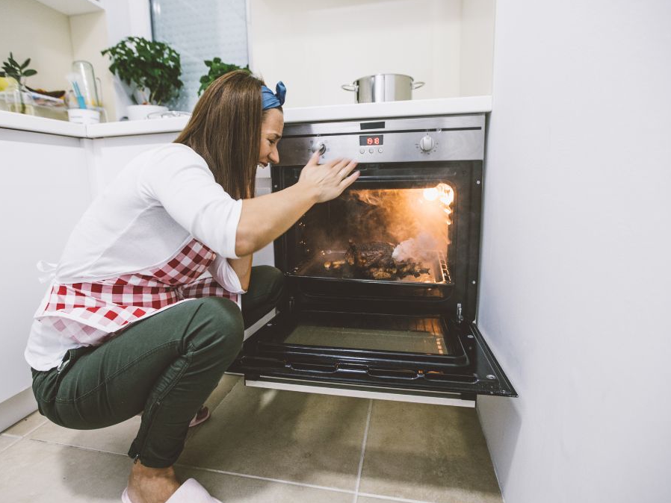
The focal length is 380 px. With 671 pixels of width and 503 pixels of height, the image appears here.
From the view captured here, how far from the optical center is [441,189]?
1.18 m

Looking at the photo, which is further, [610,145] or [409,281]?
[409,281]

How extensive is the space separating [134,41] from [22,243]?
1.19 metres

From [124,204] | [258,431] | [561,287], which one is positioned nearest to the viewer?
[561,287]

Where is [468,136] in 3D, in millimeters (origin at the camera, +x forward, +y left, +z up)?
(1062, -363, 315)

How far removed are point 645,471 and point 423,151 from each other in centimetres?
83

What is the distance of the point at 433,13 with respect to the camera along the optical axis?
5.07 ft

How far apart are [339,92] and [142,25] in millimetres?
1167

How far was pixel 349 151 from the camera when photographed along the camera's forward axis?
111 cm

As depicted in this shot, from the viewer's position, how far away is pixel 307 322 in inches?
47.6

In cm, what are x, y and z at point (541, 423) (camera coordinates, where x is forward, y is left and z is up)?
(69, -37, -31)

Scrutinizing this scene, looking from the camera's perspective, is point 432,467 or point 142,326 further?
point 432,467

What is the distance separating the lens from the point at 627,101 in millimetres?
459

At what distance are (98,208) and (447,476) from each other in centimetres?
105

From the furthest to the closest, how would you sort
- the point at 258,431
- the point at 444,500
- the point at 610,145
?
the point at 258,431
the point at 444,500
the point at 610,145

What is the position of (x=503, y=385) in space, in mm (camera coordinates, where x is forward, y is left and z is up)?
(830, -358, -288)

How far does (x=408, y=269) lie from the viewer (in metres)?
1.26

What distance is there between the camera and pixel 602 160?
20.1 inches

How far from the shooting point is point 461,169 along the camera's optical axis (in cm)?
109

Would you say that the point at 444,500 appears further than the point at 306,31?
No

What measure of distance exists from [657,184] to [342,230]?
0.91m

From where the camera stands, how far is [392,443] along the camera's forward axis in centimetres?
111

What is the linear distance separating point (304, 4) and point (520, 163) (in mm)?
1297
